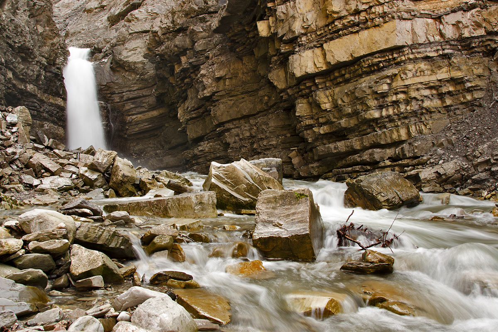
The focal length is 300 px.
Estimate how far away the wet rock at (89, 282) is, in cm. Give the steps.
Edge pixels: (75, 284), (103, 281)
Actual size ≈ 31.9 cm
Size in the image = √((103 − 75)² + (284 − 281)²) = 28 px
Distance from the camera = focal length × actual size ÷ size in the image = 300 × 31.9 ÷ 28 = 341.8 cm
